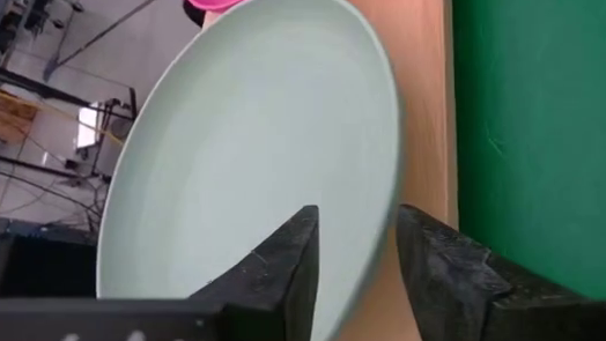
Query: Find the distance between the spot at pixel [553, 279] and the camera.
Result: Approximately 13.2 cm
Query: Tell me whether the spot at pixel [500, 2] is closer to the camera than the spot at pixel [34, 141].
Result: Yes
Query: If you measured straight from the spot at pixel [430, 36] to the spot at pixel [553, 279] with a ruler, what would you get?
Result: Approximately 10.3 cm
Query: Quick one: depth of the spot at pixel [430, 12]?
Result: Approximately 14.9 cm
